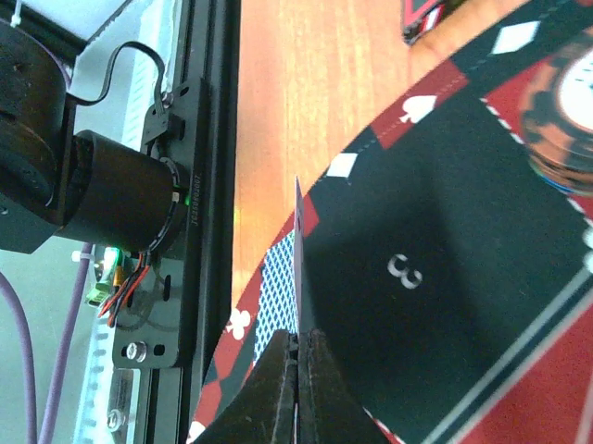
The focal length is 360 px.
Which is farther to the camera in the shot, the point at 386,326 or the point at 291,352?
the point at 386,326

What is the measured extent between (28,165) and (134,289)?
10.7 cm

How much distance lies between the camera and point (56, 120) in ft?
0.542

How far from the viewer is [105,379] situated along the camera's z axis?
9.64 inches

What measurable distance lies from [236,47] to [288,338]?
23.9 centimetres

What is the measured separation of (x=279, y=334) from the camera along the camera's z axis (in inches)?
3.53

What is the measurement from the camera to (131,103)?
335 millimetres

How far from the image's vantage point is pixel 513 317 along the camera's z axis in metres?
0.115

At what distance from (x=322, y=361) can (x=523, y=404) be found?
76mm

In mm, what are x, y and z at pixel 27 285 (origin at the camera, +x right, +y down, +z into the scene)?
(-272, 66, 362)

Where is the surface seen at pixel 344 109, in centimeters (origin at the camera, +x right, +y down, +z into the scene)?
(2.4, -5.6, 18.3)

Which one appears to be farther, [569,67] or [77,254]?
[77,254]

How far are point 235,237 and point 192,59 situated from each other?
17.0cm

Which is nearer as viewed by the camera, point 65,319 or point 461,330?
point 461,330

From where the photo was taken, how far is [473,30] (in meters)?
0.152

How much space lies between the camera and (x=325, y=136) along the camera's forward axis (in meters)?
0.186

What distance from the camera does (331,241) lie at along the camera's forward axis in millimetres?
165
